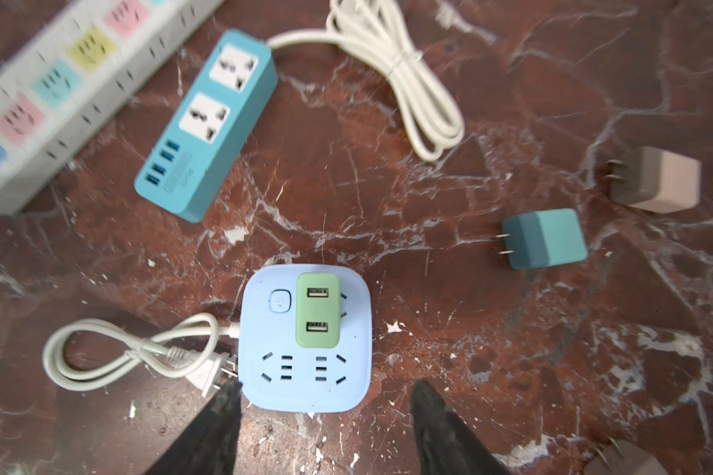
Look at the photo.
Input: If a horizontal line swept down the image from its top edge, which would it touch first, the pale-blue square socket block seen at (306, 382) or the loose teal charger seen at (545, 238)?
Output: The loose teal charger
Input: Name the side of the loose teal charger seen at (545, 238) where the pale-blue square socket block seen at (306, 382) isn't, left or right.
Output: Right
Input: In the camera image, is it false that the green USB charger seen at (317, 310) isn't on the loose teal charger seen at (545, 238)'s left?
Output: Yes
